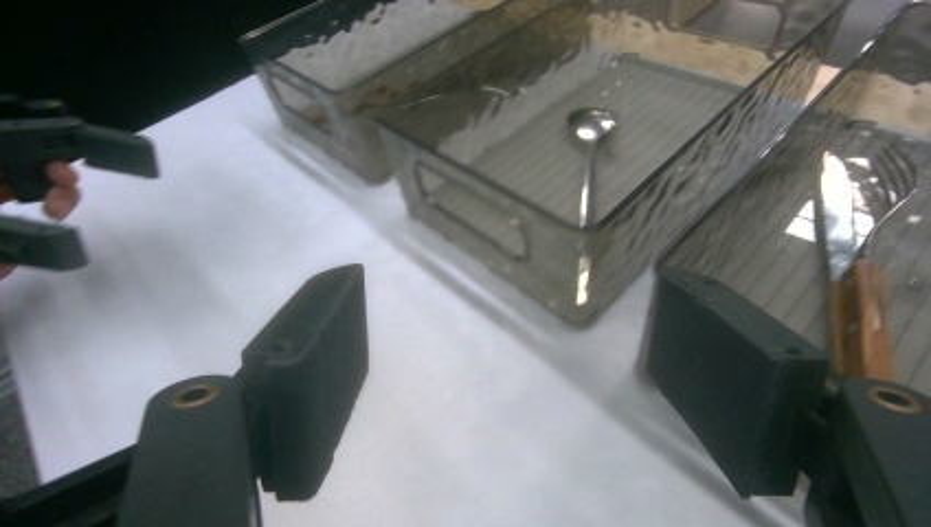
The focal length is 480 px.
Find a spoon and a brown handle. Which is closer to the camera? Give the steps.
Spoon: pixel (589, 121), depth ~ 35.9 cm
Brown handle: pixel (861, 334), depth ~ 20.1 cm
Comparison: 20.1 < 35.9
Answer: brown handle
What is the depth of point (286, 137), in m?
0.414
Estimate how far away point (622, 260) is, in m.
0.233
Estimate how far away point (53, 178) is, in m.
0.268
